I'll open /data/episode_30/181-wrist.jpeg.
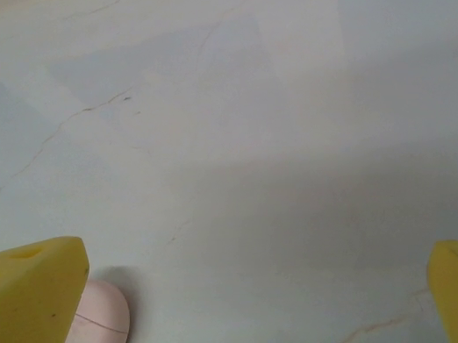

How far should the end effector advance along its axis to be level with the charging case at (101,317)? Around 4.0 cm to go.
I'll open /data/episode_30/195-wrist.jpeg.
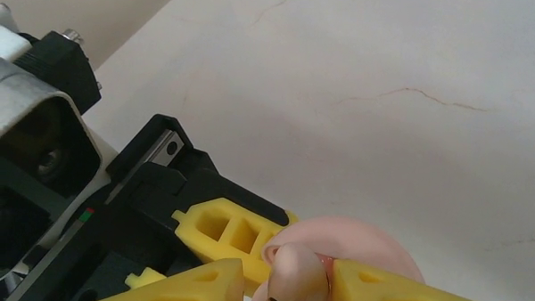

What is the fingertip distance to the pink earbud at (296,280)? roughly 0.7 cm
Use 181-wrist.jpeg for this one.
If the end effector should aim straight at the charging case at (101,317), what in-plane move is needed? Move 7.6 cm to the left and 8.5 cm down to align with the charging case at (101,317).
